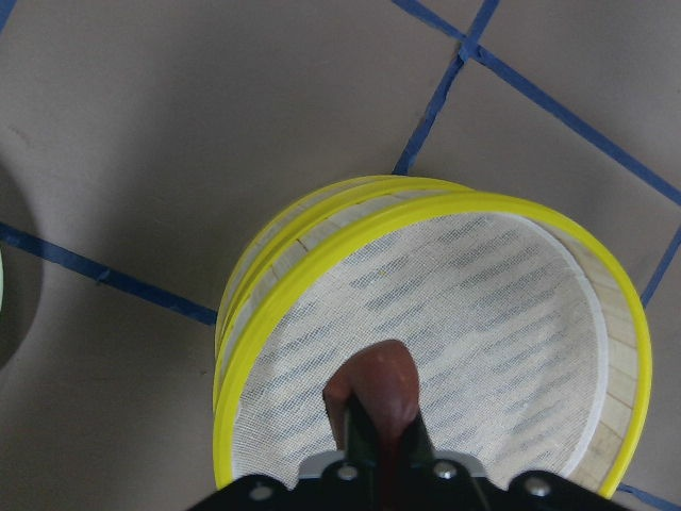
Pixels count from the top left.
What's the camera's distance to the spot at pixel (377, 50) (cm)?
Answer: 31.7 centimetres
Which is closer to the camera if you compare the spot at pixel (626, 132) and the spot at pixel (572, 465)?
Answer: The spot at pixel (572, 465)
camera to the spot at pixel (549, 204) distance pls
(Unit: cm)
Answer: 37.0 centimetres
Can you tell me whether the spot at pixel (472, 21) or the spot at pixel (485, 257) is closer to the camera?
Answer: The spot at pixel (485, 257)
From this vantage point, how far off is the spot at pixel (466, 353) (cm)?
Answer: 26.7 centimetres
